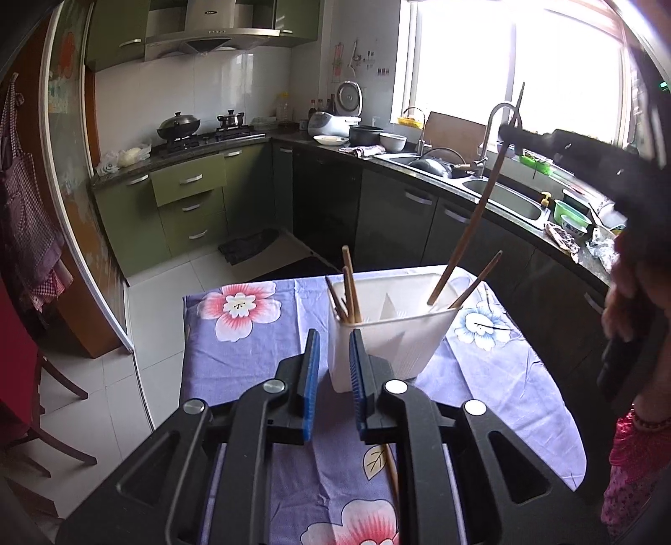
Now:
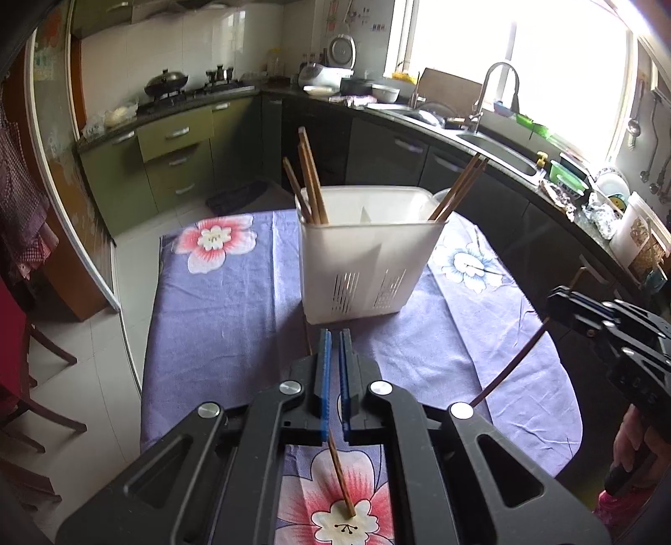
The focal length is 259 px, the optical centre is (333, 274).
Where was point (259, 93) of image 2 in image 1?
[269, 140]
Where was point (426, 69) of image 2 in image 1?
[431, 113]
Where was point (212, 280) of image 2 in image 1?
[241, 349]
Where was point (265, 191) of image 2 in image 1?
[277, 238]
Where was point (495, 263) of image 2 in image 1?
[504, 319]
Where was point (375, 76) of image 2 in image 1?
[382, 123]
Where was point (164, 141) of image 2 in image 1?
[178, 186]
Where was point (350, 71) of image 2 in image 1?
[358, 119]
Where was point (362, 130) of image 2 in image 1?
[372, 181]
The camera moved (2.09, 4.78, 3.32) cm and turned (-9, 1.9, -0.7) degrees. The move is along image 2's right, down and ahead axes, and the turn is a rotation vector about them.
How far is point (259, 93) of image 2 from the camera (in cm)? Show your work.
Same point in image 1: (269, 140)
Lens distortion: too large to triangulate
Estimated depth ≈ 138.2 cm
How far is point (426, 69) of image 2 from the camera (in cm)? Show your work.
Same point in image 1: (431, 113)
Lens distortion: too large to triangulate
Estimated depth ≈ 107.3 cm
